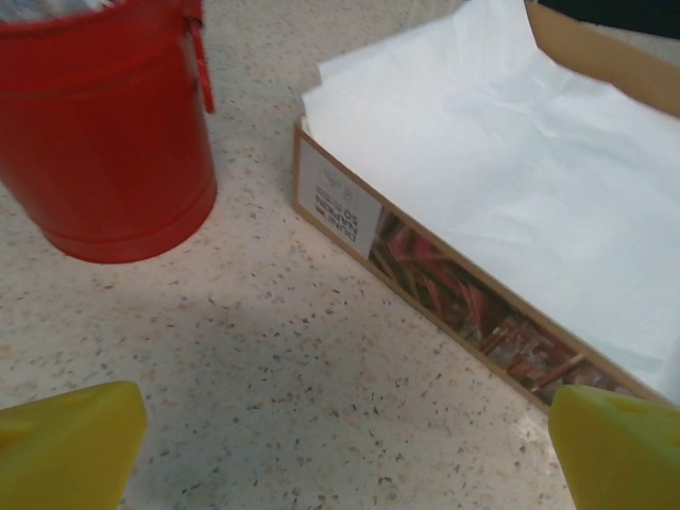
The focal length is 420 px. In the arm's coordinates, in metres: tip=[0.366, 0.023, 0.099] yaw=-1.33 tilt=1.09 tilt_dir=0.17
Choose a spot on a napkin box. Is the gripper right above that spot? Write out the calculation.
Napkin box: pixel (446, 276)
Going straight down, the gripper lands at: (317, 464)
Error right in the picture ≈ 0.046 m
Error up in the picture ≈ 0.064 m
Picture right, in the arm's axes = (cos(yaw), sin(yaw)) = (cos(-1.33), sin(-1.33)) = (0.238, -0.971)
Picture up, in the arm's axes = (-sin(yaw), cos(yaw)) = (0.971, 0.238)
Move = error right × picture right + error up × picture up = 0.046 × (0.238, -0.971) + 0.064 × (0.971, 0.238) = (0.073, -0.029) m
Target = tip + move = (0.366, 0.023) + (0.073, -0.029) = (0.439, -0.006) m
Distance to move = √(0.073² + (-0.029)²) = 0.079 m
Lined up (within 0.02 m)? 0.079 ≥ 0.02, so no
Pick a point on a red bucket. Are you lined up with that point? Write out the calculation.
Red bucket: pixel (106, 137)
Going straight down, the gripper lands at: (317, 464)
Error right in the picture ≈ -0.084 m
Error up in the picture ≈ 0.089 m
Picture right, in the arm's axes = (cos(yaw), sin(yaw)) = (cos(-1.33), sin(-1.33)) = (0.238, -0.971)
Picture up, in the arm's axes = (-sin(yaw), cos(yaw)) = (0.971, 0.238)
Move = error right × picture right + error up × picture up = -0.084 × (0.238, -0.971) + 0.089 × (0.971, 0.238) = (0.066, 0.103) m
Target = tip + move = (0.366, 0.023) + (0.066, 0.103) = (0.432, 0.126) m
Distance to move = √(0.066² + 0.103²) = 0.122 m
Lined up (within 0.02 m)? 0.122 ≥ 0.02, so no
